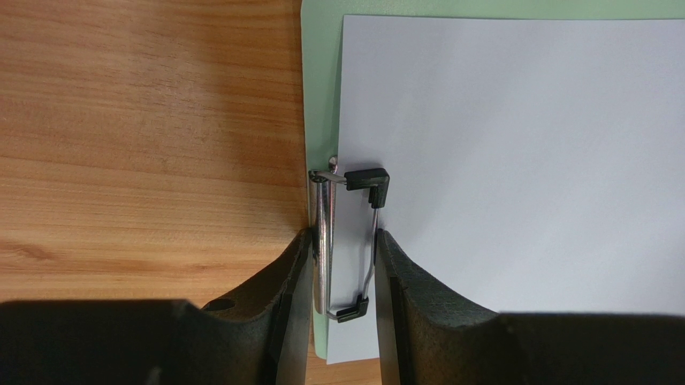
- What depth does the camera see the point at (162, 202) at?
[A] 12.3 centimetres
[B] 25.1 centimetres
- [A]
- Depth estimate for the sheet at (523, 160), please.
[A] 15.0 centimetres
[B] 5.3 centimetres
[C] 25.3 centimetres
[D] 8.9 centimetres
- [A]
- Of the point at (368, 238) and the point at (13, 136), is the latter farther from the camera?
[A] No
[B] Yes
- [A]
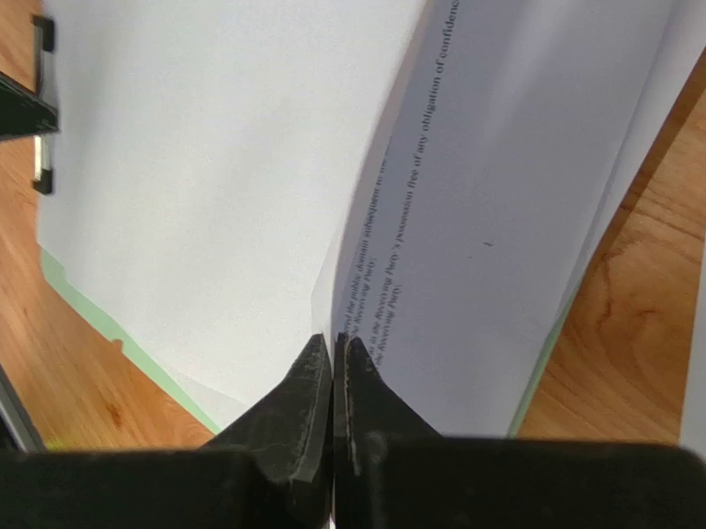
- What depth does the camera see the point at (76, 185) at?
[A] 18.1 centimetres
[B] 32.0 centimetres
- [B]
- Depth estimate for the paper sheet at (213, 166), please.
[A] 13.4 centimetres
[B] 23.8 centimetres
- [B]
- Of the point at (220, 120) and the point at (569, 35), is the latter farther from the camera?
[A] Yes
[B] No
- [B]
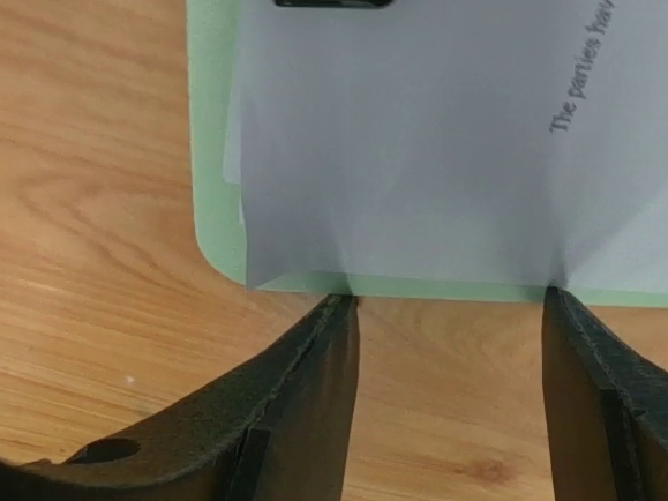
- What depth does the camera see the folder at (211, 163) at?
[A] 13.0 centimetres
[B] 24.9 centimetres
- [A]
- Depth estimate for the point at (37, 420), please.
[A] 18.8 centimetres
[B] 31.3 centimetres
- [A]
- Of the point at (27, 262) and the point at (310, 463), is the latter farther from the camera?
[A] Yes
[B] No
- [B]
